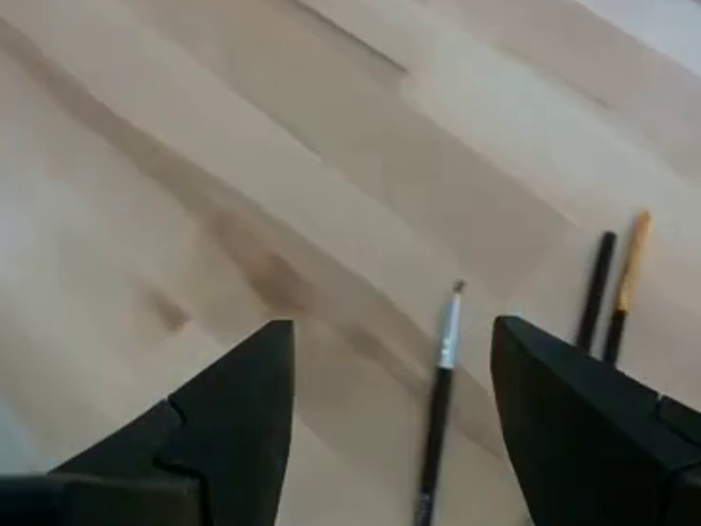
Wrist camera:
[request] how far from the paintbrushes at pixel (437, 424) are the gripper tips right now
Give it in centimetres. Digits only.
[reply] 13.9
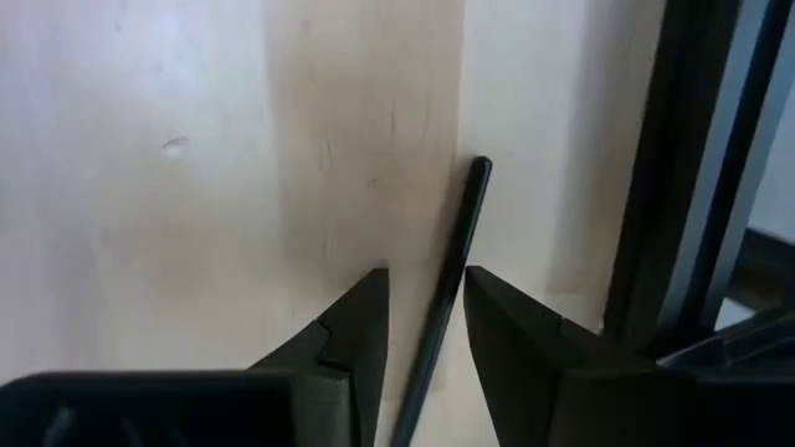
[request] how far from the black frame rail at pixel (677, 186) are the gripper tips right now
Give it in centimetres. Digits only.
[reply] 6.7
